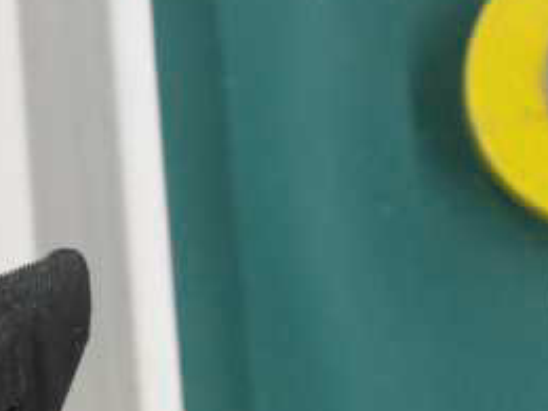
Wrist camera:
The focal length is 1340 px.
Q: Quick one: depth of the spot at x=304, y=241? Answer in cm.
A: 35.0 cm from the camera.
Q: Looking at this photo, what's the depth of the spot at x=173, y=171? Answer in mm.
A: Somewhere near 354 mm.
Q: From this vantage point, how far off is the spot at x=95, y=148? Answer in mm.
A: It's 341 mm away.
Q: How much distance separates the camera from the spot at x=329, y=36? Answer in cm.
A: Roughly 35.4 cm from the viewpoint.
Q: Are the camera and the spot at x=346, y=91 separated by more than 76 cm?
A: No.
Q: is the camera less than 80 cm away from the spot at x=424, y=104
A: Yes.
